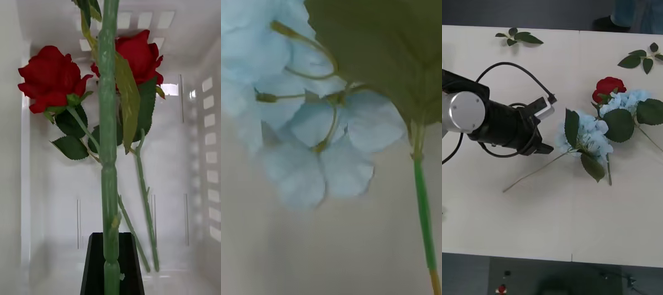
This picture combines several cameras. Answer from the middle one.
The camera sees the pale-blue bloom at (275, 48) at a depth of 13.6 centimeters.
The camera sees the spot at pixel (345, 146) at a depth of 20.0 centimeters.
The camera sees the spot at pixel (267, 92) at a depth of 15.5 centimeters.
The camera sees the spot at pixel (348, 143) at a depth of 20.0 centimeters.
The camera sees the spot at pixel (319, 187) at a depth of 19.1 centimeters.
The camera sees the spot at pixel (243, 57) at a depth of 13.2 centimeters.
